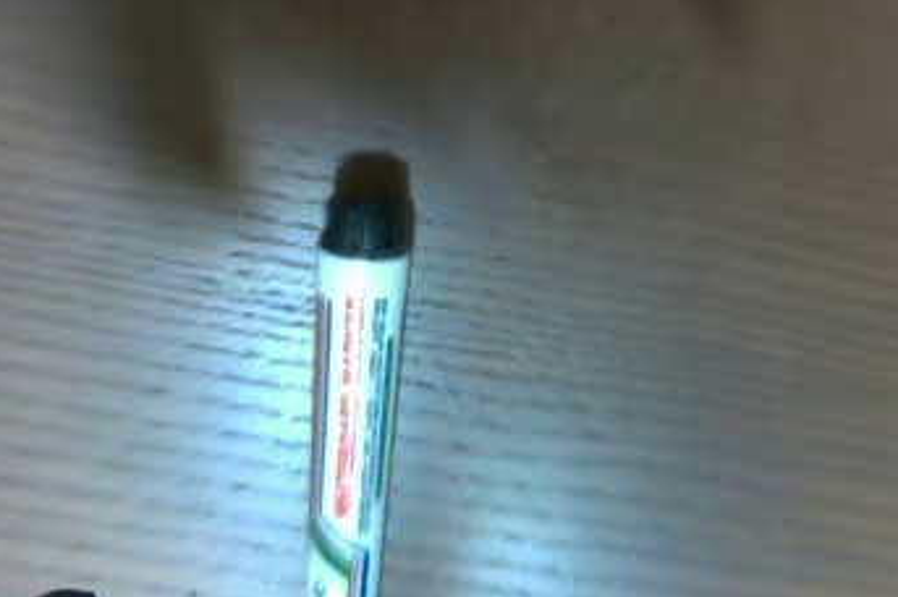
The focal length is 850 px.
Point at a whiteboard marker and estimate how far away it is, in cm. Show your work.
Location: (359, 302)
Endpoints: (311, 476), (389, 483)
Apparent size = √((389 − 311)² + (483 − 476)²) = 78 px
Physical size ≈ 1.4 cm
Depth = focal length × physical size ÷ apparent size = 850 × 1.4 ÷ 78 = 15.3 cm
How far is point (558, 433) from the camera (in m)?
0.172
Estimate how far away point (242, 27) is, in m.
0.137
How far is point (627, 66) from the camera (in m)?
0.145
